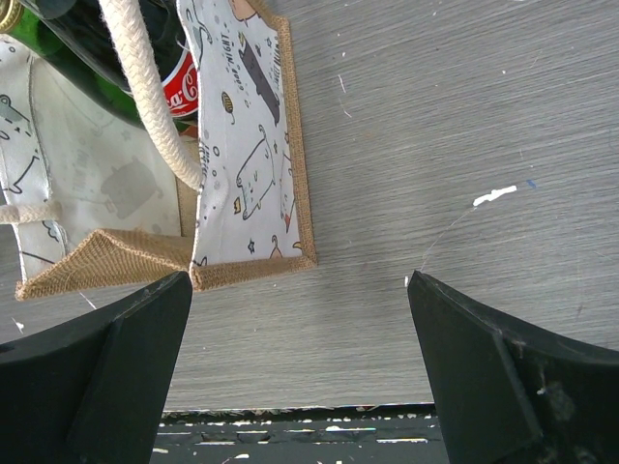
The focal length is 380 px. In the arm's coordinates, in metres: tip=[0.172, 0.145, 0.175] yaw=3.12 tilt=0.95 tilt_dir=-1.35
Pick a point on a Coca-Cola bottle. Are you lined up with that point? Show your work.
Coca-Cola bottle: pixel (73, 19)
Spot straight below the gripper: (368, 265)
Offset right in the image ≈ -0.093 m
Offset up in the image ≈ 0.111 m
Image right, in the arm's axes = (cos(yaw), sin(yaw)) = (cos(3.12), sin(3.12)) = (-1.000, 0.022)
Image up, in the arm's axes = (-sin(yaw), cos(yaw)) = (-0.022, -1.000)
Move = offset right × image right + offset up × image up = -0.093 × (-1.000, 0.022) + 0.111 × (-0.022, -1.000) = (0.091, -0.113) m
Goal = tip + move = (0.172, 0.145) + (0.091, -0.113) = (0.263, 0.032) m
Length of the move = √(0.091² + (-0.113)²) = 0.145 m
Lined up (within 0.02 m)? 0.145 ≥ 0.02, so no
